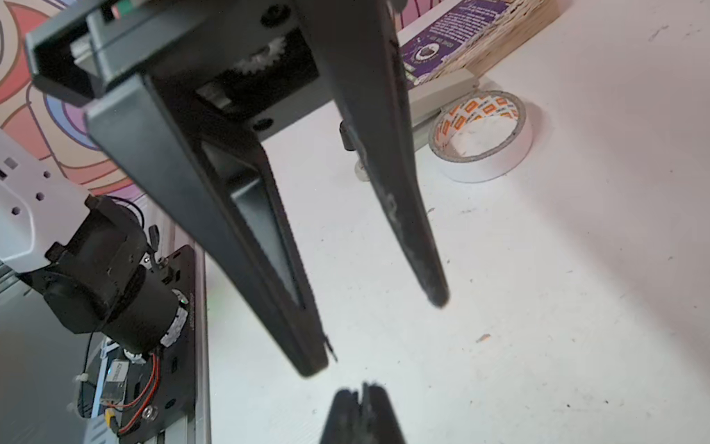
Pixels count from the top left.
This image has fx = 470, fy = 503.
Query: Estimate, in the real 3D scene, the distance from the spot at pixel (x=287, y=441) to the spot at pixel (x=162, y=112). (in millimetres) Format: JSON
Result: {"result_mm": 298}
Query: What's the distance from my viewpoint to the spot at pixel (x=162, y=112) in millimetres? Format: JSON
Result: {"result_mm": 104}
Query: I wonder if the spot at pixel (x=639, y=395) is further away from the camera than the spot at pixel (x=559, y=262). Format: JSON
Result: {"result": false}
Query: What's the depth of the spot at pixel (x=168, y=85) in this frame in millimetres? Format: JSON
Result: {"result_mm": 112}
Query: Quick sanity check: the spot at pixel (x=287, y=441) more than 200 mm out from the camera? Format: JSON
Result: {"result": true}
Query: Which has the larger distance to the camera, the spot at pixel (x=590, y=398) or the spot at pixel (x=309, y=410)? Format: JSON
Result: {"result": "spot at pixel (x=309, y=410)"}
